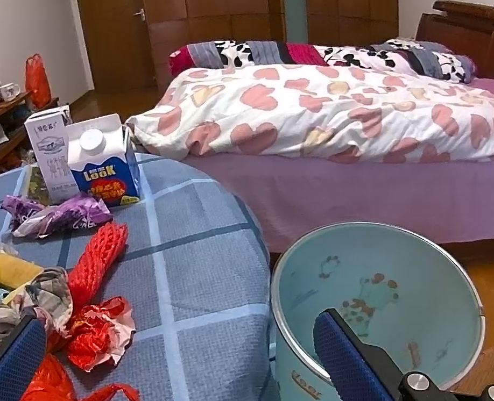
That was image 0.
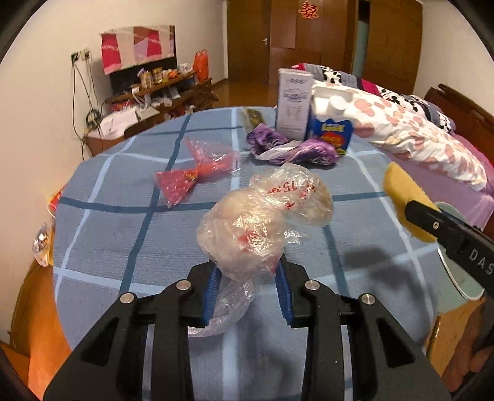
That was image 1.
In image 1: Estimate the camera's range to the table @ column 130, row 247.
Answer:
The table @ column 130, row 247 is at a depth of 17.9 cm.
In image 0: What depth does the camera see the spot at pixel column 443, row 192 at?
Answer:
From the lens, the spot at pixel column 443, row 192 is about 92.9 cm away.
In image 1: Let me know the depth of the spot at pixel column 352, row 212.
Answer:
The distance from the camera to the spot at pixel column 352, row 212 is 21.4 cm.
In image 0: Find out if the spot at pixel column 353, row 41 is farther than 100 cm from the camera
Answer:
Yes.
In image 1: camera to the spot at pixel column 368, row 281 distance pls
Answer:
The spot at pixel column 368, row 281 is at a depth of 15.0 cm.
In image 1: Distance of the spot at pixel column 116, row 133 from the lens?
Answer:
The camera sees the spot at pixel column 116, row 133 at a depth of 87.9 cm.
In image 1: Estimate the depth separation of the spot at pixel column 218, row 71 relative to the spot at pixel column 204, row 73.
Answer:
The distance from the camera to the spot at pixel column 218, row 71 minus the distance to the spot at pixel column 204, row 73 comes out to 139.9 cm.
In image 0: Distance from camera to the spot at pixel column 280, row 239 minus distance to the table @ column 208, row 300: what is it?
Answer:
How much farther the spot at pixel column 280, row 239 is than the table @ column 208, row 300 from the camera: 70.3 cm.
